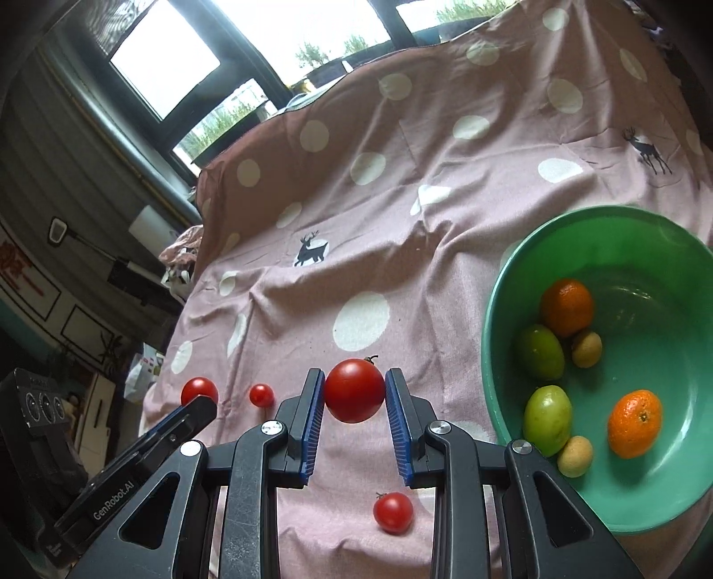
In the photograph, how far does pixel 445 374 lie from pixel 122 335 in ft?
8.32

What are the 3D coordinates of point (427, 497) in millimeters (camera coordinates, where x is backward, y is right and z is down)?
(-155, 50, 135)

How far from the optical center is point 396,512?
0.470ft

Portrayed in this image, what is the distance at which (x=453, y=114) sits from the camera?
38.3cm

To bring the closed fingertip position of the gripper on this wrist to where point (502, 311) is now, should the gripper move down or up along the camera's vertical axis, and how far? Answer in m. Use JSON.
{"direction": "up", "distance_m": 0.033}

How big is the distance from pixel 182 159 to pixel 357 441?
61.35 inches

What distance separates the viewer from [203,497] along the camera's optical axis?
0.180ft

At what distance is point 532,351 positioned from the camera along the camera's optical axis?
0.16 metres

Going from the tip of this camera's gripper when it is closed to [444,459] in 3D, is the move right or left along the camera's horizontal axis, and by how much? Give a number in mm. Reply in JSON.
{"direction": "right", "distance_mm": 25}

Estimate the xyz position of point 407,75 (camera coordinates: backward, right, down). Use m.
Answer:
(-0.395, 0.103, -0.458)

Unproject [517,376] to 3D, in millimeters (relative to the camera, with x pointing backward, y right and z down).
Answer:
(-166, 114, 50)

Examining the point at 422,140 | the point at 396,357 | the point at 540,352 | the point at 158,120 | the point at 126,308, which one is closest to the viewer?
the point at 540,352

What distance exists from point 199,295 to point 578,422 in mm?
669

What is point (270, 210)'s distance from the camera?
588mm

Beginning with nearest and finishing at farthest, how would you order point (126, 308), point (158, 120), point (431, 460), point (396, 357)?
point (431, 460), point (396, 357), point (158, 120), point (126, 308)

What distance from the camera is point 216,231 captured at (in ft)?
2.13

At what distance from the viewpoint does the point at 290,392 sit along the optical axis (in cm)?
28.5

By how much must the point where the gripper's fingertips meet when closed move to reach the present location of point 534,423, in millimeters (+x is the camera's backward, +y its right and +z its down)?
(-2, 109, 35)

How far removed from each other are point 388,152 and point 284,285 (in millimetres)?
299

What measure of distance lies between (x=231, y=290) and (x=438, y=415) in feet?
1.43

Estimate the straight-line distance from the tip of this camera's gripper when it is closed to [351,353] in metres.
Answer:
0.15

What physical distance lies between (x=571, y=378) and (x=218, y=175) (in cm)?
77.2

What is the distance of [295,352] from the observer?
12.52 inches

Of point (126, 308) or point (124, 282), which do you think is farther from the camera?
point (126, 308)

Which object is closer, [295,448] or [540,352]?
[295,448]

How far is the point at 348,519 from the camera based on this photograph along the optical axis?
17.0cm

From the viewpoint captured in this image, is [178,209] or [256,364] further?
[178,209]
